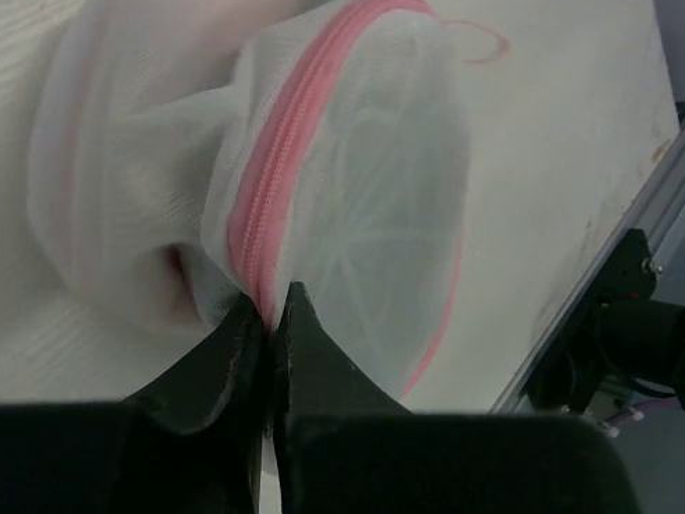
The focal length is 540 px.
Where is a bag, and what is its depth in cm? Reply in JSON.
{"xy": [247, 130], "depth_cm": 11.5}
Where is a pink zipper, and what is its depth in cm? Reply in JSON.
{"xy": [256, 223], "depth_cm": 10.7}
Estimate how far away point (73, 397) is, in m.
0.209
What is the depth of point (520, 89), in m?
0.380
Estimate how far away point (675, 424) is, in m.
0.582
